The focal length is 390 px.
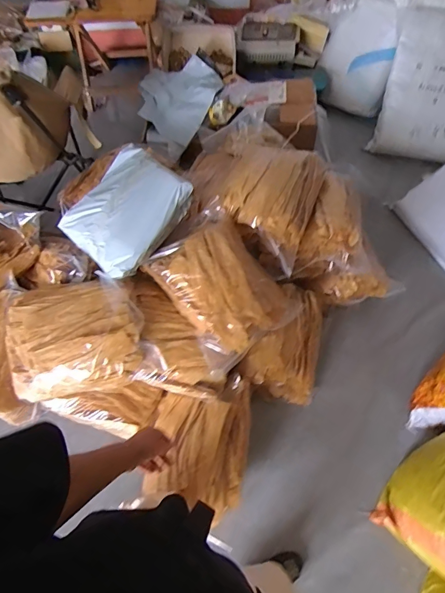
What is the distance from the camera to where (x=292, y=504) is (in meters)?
1.214

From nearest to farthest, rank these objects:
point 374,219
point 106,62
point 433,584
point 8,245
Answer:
point 433,584
point 8,245
point 374,219
point 106,62

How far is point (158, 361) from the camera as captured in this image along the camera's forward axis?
1.177 metres

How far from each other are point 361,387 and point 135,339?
2.622ft

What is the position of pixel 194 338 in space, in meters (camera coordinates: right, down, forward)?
(-0.086, 0.130, 1.202)

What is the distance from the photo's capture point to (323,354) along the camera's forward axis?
4.758 ft

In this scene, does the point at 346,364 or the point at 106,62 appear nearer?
the point at 346,364

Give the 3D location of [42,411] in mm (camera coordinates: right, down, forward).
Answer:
(-622, 396, 1330)

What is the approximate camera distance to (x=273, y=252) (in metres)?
1.258

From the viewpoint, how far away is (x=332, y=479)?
4.046ft

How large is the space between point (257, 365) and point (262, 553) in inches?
21.97

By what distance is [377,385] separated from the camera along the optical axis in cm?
134.2

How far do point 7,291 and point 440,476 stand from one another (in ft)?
4.797

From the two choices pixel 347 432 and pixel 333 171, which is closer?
pixel 347 432

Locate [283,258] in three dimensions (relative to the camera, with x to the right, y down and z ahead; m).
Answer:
(0.195, -0.122, 1.231)

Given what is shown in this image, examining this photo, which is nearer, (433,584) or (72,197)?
(433,584)

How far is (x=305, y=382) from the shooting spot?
4.211 ft

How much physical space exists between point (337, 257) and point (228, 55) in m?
1.078

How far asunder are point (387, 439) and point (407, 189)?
1.021 m

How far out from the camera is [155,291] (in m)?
1.262

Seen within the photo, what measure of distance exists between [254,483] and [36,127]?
1264 mm

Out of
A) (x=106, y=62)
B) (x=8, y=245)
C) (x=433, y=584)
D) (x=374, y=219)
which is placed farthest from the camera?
(x=106, y=62)

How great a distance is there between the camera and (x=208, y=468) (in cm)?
109.6
